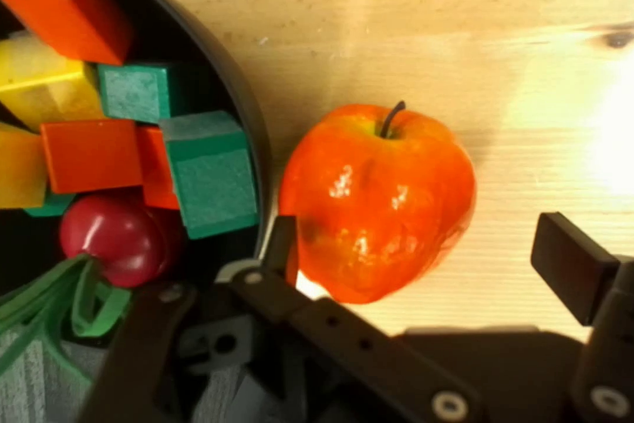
1. Quick one: is the apple toy under 0.1 meters wide?
yep
2. Which is farther from the spot the photo was taken from, the toys or the apple toy?
toys
3. Please tell me the depth of the bowl as seen from the camera. I need it in m.
0.187
